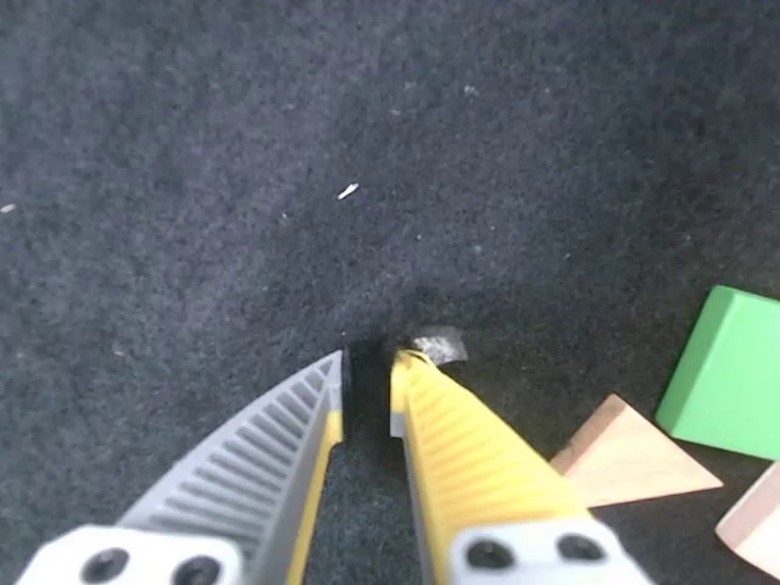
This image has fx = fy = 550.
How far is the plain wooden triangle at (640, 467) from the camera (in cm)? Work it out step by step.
Physical size: about 2.1 cm
Opposite edges: (610, 504), (666, 437)
Size in the image = sqrt((666 - 610)^2 + (504 - 437)^2) = 87 px
Distance from the camera = focal length * physical size / size in the image = 550 * 2.1 / 87 = 13.3 cm
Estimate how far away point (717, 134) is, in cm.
11.6
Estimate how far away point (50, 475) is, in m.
0.13
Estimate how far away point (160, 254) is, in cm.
11.7
